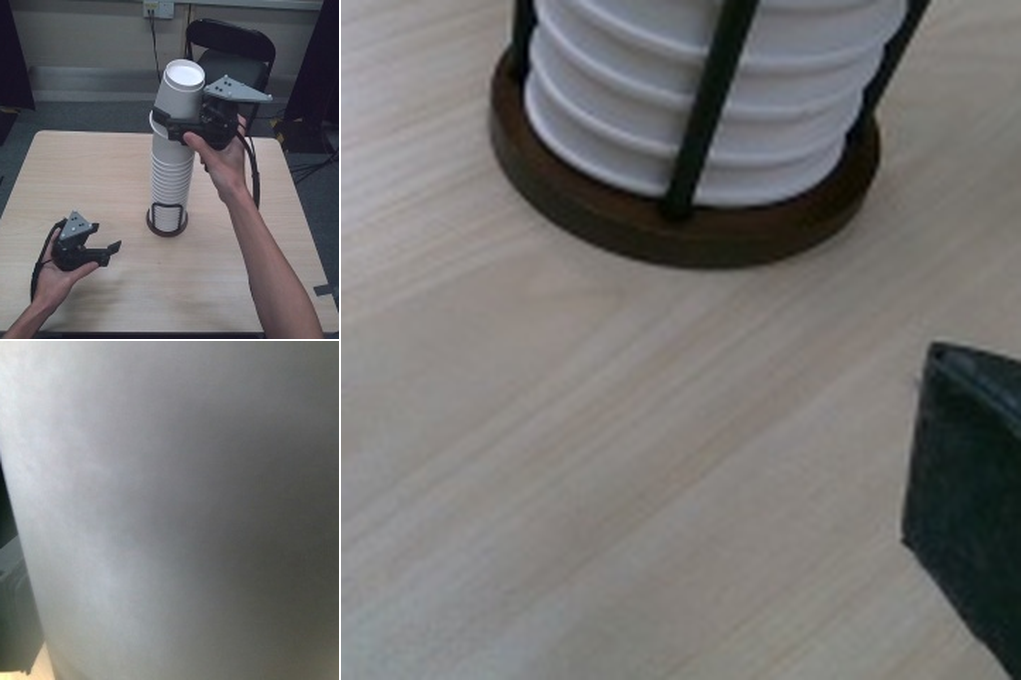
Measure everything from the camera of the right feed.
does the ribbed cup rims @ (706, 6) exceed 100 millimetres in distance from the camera yep
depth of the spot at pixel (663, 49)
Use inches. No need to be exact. about 8 inches
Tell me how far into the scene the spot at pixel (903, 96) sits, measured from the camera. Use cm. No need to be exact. about 30 centimetres
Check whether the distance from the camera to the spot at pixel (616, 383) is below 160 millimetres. nope
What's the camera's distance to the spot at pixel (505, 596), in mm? about 168 millimetres
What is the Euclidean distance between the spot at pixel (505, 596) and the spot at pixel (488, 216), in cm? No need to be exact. about 10 centimetres
